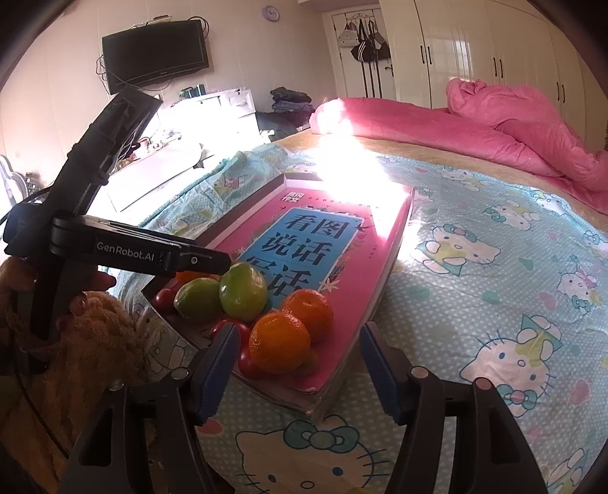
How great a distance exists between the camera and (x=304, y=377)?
15.2 centimetres

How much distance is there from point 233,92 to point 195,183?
113.1 cm

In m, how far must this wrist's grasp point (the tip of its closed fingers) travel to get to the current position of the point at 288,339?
0.011

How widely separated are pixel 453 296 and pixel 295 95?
2.291 metres

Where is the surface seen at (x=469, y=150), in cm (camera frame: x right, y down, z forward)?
(49.6, -34.2, 49.5)

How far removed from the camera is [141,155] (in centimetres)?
98.5

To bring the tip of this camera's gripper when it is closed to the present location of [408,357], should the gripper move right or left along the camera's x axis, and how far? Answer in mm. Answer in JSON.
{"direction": "right", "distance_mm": 82}

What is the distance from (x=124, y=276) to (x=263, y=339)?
0.304 meters

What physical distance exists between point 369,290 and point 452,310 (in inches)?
3.22

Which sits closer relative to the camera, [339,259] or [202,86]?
[339,259]

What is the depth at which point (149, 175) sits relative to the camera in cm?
93.9

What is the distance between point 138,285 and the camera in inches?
10.44

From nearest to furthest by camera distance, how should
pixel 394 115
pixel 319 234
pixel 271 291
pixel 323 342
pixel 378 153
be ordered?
pixel 323 342 → pixel 271 291 → pixel 319 234 → pixel 378 153 → pixel 394 115

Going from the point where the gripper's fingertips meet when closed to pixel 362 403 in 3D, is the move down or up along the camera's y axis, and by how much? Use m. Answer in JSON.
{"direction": "down", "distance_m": 0.061}

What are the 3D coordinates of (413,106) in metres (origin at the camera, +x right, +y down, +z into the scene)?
(0.434, -0.619, 0.673)

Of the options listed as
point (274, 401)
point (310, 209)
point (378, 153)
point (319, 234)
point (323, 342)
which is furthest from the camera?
point (378, 153)

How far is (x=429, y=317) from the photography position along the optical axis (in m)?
0.177

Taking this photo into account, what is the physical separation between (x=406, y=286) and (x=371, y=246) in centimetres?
6.2

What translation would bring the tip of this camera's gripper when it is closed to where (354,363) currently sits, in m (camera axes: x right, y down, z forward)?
(0.040, 0.038, 0.036)

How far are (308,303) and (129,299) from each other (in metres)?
0.251

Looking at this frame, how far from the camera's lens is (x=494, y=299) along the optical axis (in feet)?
0.562

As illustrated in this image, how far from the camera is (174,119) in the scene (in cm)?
104.6

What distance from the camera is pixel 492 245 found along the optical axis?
0.225 metres

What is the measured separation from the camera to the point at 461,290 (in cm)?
18.9

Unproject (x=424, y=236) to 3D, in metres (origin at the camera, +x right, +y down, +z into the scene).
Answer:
(0.150, -0.037, 0.257)

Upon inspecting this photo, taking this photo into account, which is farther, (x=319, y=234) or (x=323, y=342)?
(x=319, y=234)

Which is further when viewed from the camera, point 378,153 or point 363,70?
point 363,70
